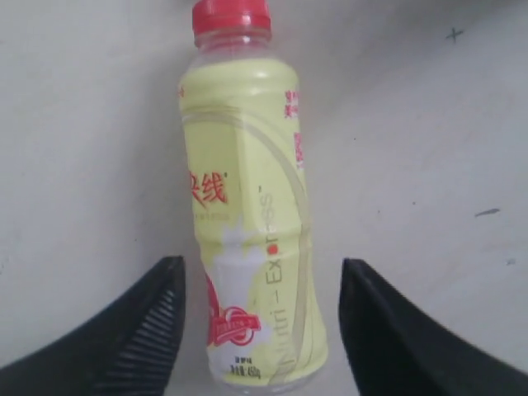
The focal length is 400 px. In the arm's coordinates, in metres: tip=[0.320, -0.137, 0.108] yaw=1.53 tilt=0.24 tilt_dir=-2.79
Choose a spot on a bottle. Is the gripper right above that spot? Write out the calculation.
Bottle: pixel (239, 92)
Where the gripper would land: (280, 227)
Offset right in the image: about -0.019 m
Offset up in the image: about 0.062 m
Image right, in the arm's axes = (cos(yaw), sin(yaw)) = (cos(1.53), sin(1.53)) = (0.041, 0.999)
Image up, in the arm's axes = (-sin(yaw), cos(yaw)) = (-0.999, 0.041)
Move = offset right * image right + offset up * image up = -0.019 * (0.041, 0.999) + 0.062 * (-0.999, 0.041) = (-0.063, -0.016) m
Target = tip + move = (0.320, -0.137) + (-0.063, -0.016) = (0.257, -0.153) m
Length of the move = sqrt((-0.063)^2 + (-0.016)^2) = 0.065 m
Lined up (within 0.02 m)? 0.065 >= 0.02, so no
